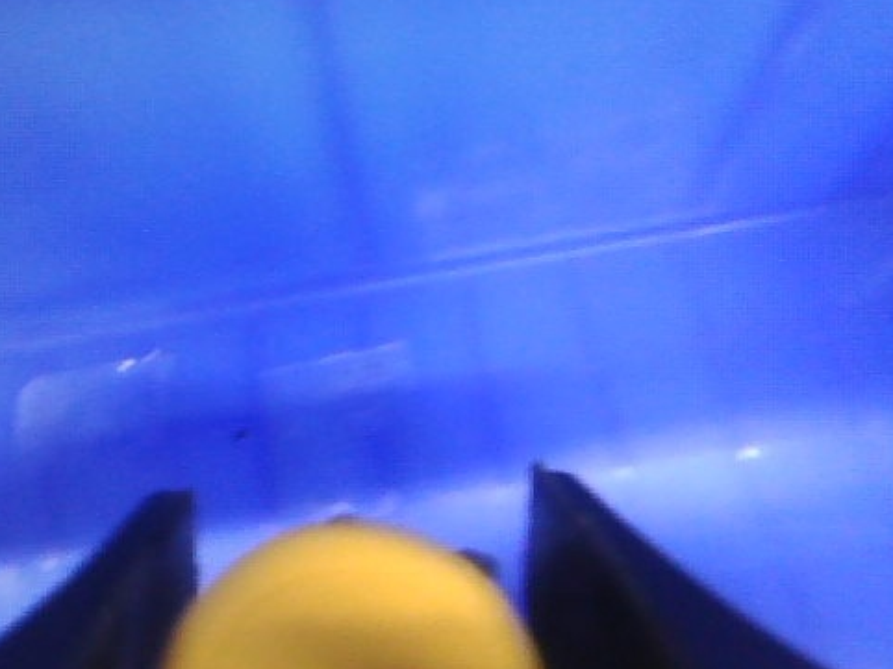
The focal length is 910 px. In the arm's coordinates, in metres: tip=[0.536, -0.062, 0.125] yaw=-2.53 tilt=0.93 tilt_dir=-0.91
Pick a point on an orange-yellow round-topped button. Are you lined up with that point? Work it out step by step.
Orange-yellow round-topped button: pixel (351, 645)
Where the gripper would land if lowered vertically: (366, 550)
Offset right in the image: about -0.001 m
Offset up in the image: about -0.017 m
Image right, in the arm's axes = (cos(yaw), sin(yaw)) = (cos(-2.53), sin(-2.53)) = (-0.819, -0.574)
Image up, in the arm's axes = (-sin(yaw), cos(yaw)) = (0.574, -0.819)
Move = offset right * image right + offset up * image up = -0.001 * (-0.819, -0.574) + (-0.017) * (0.574, -0.819) = (-0.009, 0.014) m
New position = tip + move = (0.536, -0.062) + (-0.009, 0.014) = (0.527, -0.048) m
Distance to move = sqrt((-0.009)^2 + 0.014^2) = 0.017 m
Lined up (within 0.02 m)? 0.017 < 0.02, so yes
